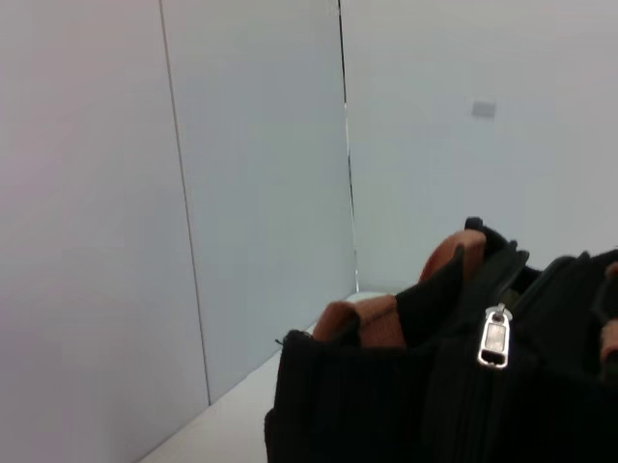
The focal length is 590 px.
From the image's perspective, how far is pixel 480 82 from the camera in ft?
2.56

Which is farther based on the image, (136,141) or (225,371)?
(225,371)

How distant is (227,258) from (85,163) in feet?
0.66

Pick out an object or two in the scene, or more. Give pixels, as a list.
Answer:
- bag (367, 406)

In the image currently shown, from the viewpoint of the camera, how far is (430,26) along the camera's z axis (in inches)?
30.80

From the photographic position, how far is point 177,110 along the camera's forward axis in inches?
20.52

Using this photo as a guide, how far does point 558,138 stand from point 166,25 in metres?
0.52

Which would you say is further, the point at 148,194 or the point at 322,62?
the point at 322,62

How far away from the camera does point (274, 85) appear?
67.5 centimetres

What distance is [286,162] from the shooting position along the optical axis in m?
0.70

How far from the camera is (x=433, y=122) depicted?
2.681 feet

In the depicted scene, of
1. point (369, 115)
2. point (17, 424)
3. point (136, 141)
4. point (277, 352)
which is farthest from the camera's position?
point (369, 115)

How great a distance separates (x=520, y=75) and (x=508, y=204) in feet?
0.56

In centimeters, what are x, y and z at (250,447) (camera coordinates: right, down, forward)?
(-4.5, 18.3, 50.8)

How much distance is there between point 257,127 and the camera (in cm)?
64.3

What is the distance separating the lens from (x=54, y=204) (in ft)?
1.33

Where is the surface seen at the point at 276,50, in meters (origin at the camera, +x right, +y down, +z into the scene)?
(-0.030, -0.210, 0.674)

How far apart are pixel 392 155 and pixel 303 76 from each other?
0.627ft
